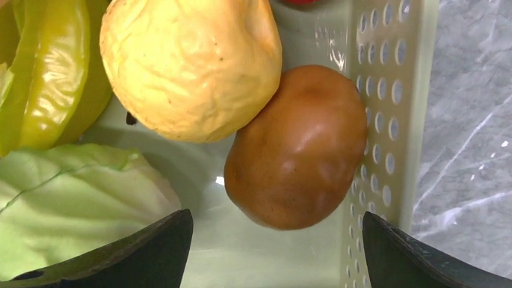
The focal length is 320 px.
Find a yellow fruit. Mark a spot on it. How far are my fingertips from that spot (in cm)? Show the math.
Where the fingertips would meet: pixel (276, 218), depth ≈ 14.9 cm
Yellow fruit: pixel (192, 51), depth ≈ 11.6 cm
Forward = object depth − fingertip depth = 11.6 − 14.9 = -3.3 cm
Right of the fingertips ≈ -2.9 cm
Down from the fingertips ≈ -6.4 cm
Total distance = √(forward² + right² + down²) = √((-3.3)² + (-2.9)² + (-6.4)²) = 7.8 cm
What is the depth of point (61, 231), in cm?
11.7
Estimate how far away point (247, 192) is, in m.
0.160
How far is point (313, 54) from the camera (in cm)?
18.4
